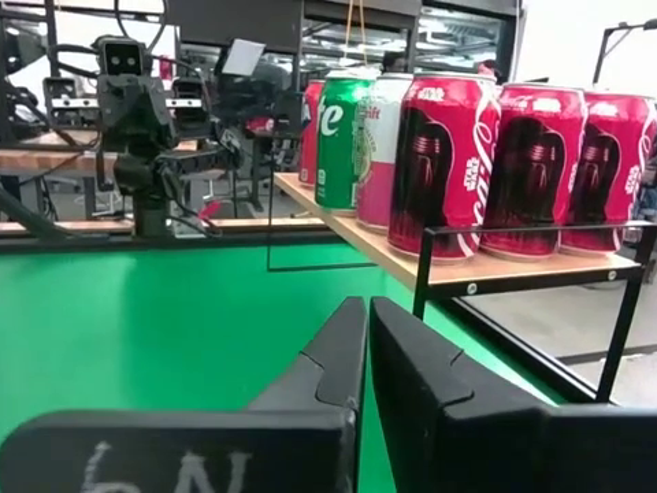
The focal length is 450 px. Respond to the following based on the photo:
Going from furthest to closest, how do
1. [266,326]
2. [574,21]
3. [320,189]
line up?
[574,21]
[266,326]
[320,189]

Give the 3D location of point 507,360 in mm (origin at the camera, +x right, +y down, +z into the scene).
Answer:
(177, 113, 438)

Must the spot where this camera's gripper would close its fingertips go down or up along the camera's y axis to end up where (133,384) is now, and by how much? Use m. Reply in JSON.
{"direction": "down", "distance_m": 0.093}

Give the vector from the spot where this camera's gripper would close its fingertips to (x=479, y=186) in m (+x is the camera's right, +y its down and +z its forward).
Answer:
(0.087, -0.056, 0.179)

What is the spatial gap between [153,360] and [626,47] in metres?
4.289

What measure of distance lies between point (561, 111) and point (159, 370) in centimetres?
36.8

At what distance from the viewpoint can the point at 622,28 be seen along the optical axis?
333.8cm

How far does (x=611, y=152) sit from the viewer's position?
12.51 inches

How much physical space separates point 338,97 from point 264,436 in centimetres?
38.0

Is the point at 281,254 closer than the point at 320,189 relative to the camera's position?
No

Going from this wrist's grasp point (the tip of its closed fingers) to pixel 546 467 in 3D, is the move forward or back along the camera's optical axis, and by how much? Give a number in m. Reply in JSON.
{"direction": "back", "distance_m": 0.073}

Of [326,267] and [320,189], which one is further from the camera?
[326,267]

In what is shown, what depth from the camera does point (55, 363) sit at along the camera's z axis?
1.214 feet

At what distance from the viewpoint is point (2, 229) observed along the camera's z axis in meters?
0.630

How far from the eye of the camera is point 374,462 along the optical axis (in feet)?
0.987

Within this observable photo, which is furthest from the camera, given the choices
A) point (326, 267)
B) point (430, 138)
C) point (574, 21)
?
point (574, 21)

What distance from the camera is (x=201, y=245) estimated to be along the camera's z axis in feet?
2.159

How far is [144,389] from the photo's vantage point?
13.81 inches

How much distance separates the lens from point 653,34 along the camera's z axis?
10.895 ft

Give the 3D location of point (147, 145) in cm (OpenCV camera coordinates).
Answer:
(-26.7, -14.8, 65.4)

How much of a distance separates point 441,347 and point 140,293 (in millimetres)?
482

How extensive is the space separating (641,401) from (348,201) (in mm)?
1888

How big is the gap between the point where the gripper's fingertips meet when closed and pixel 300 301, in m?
0.409

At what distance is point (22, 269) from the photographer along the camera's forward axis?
0.534 metres

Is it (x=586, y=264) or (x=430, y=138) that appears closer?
(x=430, y=138)

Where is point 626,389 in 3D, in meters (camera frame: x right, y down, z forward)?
(1.209, 0.581, 1.780)

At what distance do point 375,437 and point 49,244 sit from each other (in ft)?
1.731
